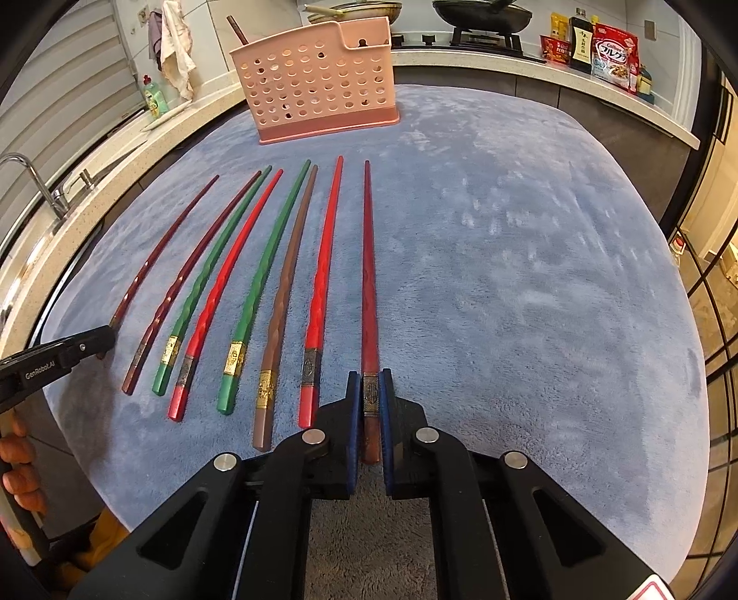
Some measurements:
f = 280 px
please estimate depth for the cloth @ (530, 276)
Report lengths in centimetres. 15.0
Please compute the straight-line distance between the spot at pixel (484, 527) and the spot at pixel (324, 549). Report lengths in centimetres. 8.9
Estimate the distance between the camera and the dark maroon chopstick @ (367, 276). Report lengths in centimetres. 16.3
